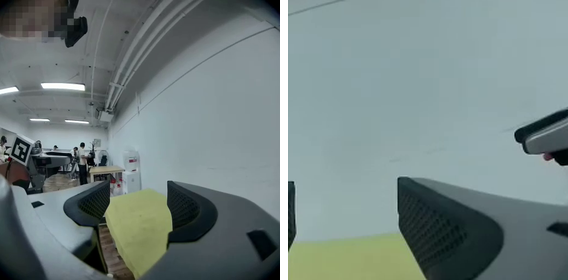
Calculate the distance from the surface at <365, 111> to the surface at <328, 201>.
56.5 centimetres.
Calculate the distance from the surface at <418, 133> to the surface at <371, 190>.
41.4 centimetres.
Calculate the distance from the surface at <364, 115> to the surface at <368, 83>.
18.9 centimetres.
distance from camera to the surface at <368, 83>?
98.1 centimetres.
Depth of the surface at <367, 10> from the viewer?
95.6 centimetres.
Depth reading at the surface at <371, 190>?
101.3 centimetres.
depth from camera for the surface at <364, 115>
98.2 centimetres.
